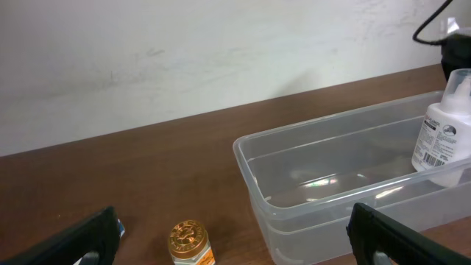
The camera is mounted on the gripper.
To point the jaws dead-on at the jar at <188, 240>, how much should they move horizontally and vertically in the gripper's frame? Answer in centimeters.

Left: 4.6 centimeters / down: 12.4 centimeters.

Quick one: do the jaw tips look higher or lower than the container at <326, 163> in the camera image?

Lower.

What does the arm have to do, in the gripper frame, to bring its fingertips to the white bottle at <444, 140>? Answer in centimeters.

Right: 23.6 centimeters / down: 5.4 centimeters / forward: 16.7 centimeters.

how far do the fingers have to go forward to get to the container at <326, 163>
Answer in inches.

About 8.6 inches.

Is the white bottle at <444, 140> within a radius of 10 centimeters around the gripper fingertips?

No.

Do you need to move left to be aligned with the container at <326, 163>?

No.

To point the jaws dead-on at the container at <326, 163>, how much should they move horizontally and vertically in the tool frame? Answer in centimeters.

Right: 12.9 centimeters / down: 11.7 centimeters.

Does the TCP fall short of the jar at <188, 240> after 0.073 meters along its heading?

Yes.

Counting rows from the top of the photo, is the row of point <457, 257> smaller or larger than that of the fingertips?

Larger.

